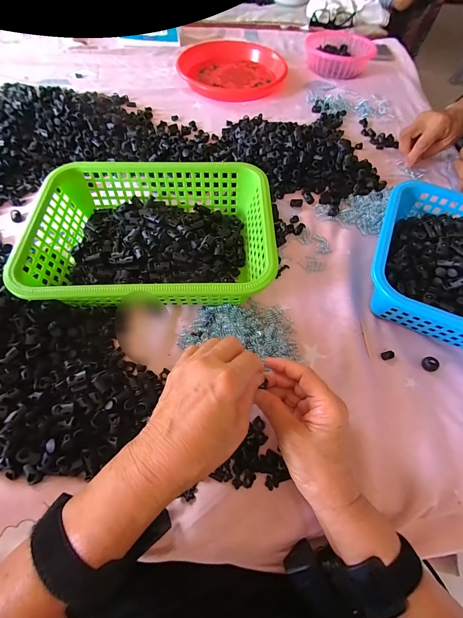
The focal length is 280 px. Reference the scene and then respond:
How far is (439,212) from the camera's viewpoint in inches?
15.89

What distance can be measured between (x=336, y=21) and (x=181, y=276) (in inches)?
41.36

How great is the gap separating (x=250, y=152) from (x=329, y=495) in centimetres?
49.6

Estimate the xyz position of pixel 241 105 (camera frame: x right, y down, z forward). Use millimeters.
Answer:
(23, -462, 634)

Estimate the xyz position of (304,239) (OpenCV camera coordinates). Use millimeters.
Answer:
(114, -109, 437)

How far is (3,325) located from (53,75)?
68.9 cm

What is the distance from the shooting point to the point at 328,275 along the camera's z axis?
15.97 inches

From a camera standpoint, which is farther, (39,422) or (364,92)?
(364,92)

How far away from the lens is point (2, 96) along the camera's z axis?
0.50 meters

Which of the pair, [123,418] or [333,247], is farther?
[333,247]

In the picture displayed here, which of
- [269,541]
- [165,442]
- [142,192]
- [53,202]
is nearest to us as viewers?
[165,442]

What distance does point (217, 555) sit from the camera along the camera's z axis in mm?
247

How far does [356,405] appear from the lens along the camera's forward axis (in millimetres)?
322

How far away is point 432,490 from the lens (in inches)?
11.17

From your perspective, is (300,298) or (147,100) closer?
(300,298)

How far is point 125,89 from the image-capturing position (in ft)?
2.08

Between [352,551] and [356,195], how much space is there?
0.48m

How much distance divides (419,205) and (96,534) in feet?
1.71

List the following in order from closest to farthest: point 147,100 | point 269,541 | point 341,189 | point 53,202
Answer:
point 269,541, point 53,202, point 341,189, point 147,100

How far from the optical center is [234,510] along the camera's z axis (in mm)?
263

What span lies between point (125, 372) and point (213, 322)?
0.12 metres

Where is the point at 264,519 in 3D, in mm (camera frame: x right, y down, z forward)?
(31, 199, 265)

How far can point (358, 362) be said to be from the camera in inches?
13.41
